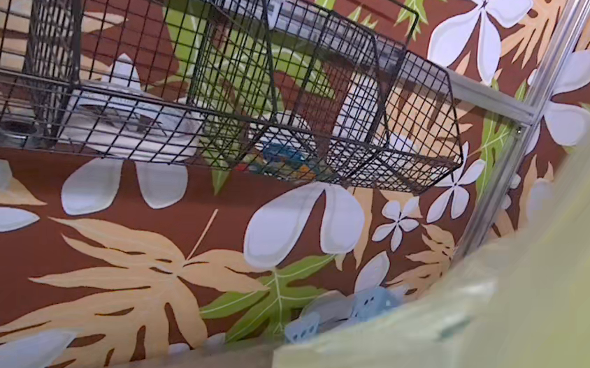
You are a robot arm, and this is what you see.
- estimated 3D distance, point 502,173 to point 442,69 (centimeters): 31
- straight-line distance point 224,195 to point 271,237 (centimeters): 9
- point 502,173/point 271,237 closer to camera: point 271,237
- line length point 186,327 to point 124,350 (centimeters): 7
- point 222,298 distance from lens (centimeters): 64
